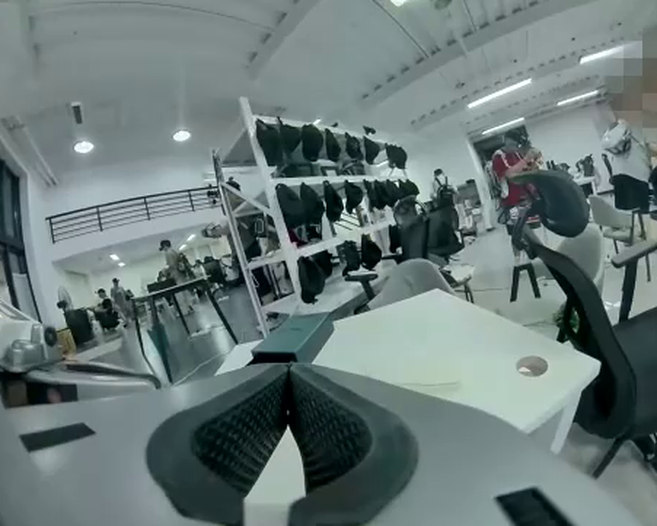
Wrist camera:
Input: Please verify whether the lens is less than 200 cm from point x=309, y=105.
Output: no
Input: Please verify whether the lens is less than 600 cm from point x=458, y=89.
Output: yes
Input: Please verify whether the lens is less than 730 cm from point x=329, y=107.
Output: yes
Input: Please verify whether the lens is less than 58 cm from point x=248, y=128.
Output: no
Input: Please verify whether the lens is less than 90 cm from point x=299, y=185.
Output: no
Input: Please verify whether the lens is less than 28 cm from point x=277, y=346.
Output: no
